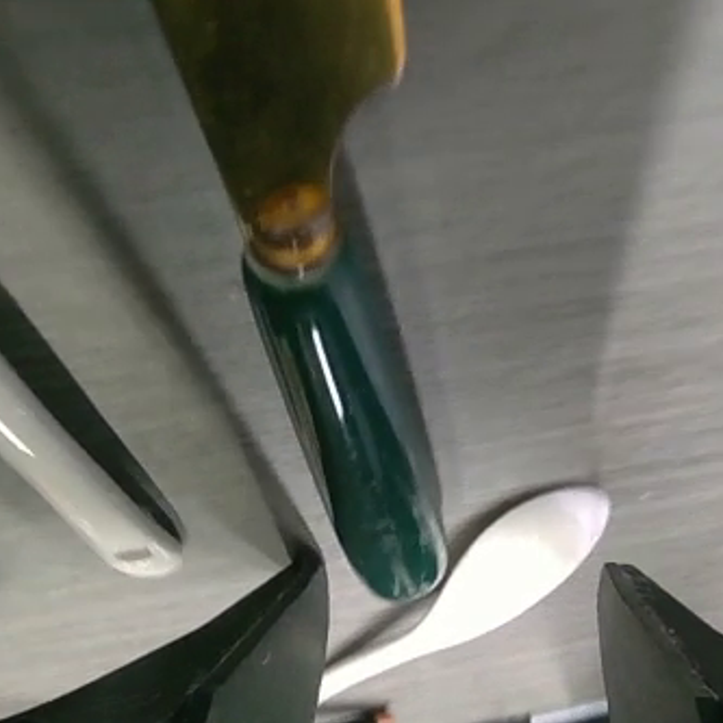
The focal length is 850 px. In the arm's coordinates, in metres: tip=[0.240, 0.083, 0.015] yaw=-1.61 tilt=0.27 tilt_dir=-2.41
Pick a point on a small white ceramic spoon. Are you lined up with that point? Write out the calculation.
Small white ceramic spoon: at (539, 541)
Where the gripper would land: (455, 570)
Error right in the picture ≈ 0.015 m
Error up in the picture ≈ 0.004 m
Picture right, in the arm's axes = (cos(yaw), sin(yaw)) = (cos(-1.61), sin(-1.61)) = (-0.039, -0.999)
Picture up, in the arm's axes = (-sin(yaw), cos(yaw)) = (0.999, -0.039)
Move = error right × picture right + error up × picture up = 0.015 × (-0.039, -0.999) + 0.004 × (0.999, -0.039) = (0.003, -0.015) m
Target = tip + move = (0.240, 0.083) + (0.003, -0.015) = (0.243, 0.068) m
Length of the move = √(0.003² + (-0.015)²) = 0.015 m
Lined up (within 0.02 m)? 0.015 < 0.02, so yes
